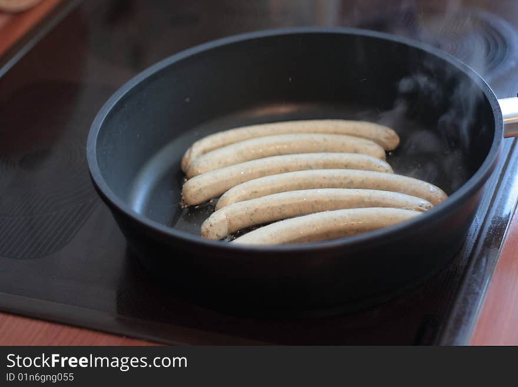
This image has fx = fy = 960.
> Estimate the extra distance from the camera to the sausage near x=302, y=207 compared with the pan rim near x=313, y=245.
about 0.104 metres
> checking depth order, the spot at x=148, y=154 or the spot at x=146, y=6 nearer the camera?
the spot at x=148, y=154
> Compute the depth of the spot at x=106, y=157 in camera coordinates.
about 0.689 metres
